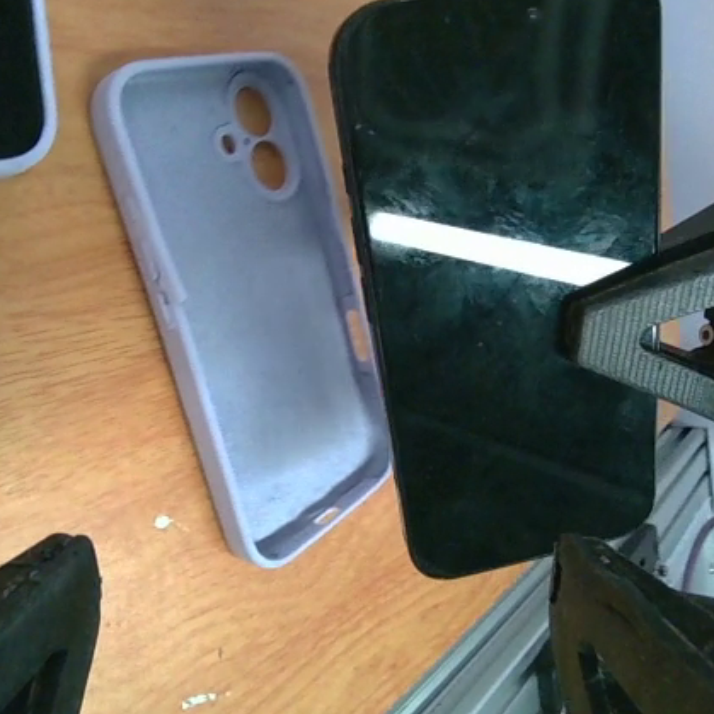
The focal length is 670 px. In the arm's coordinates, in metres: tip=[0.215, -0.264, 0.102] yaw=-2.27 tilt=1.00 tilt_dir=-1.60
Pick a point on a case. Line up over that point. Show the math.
Case: at (241, 292)
Going straight down, the gripper lands at: (16, 502)
Offset right in the image ≈ 0.066 m
Offset up in the image ≈ 0.058 m
Image right, in the arm's axes = (cos(yaw), sin(yaw)) = (cos(-2.27), sin(-2.27)) = (-0.644, -0.765)
Image up, in the arm's axes = (-sin(yaw), cos(yaw)) = (0.765, -0.644)
Move = offset right · image right + offset up · image up = 0.066 · (-0.644, -0.765) + 0.058 · (0.765, -0.644) = (0.002, -0.088) m
Goal = tip + move = (0.215, -0.264) + (0.002, -0.088) = (0.217, -0.352) m
Distance to move = √(0.002² + (-0.088)²) = 0.088 m
Lined up before moving (within 0.02 m)? 0.088 ≥ 0.02, so no
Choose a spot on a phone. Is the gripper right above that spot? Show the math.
Phone: at (505, 275)
Going straight down, the gripper lands at: (16, 502)
Offset right in the image ≈ 0.066 m
Offset up in the image ≈ 0.055 m
Image right, in the arm's axes = (cos(yaw), sin(yaw)) = (cos(-2.27), sin(-2.27)) = (-0.644, -0.765)
Image up, in the arm's axes = (-sin(yaw), cos(yaw)) = (0.765, -0.644)
Move = offset right · image right + offset up · image up = 0.066 · (-0.644, -0.765) + 0.055 · (0.765, -0.644) = (0.000, -0.086) m
Goal = tip + move = (0.215, -0.264) + (0.000, -0.086) = (0.215, -0.350) m
Distance to move = √(0.000² + (-0.086)²) = 0.086 m
Lined up (within 0.02 m)? 0.086 ≥ 0.02, so no
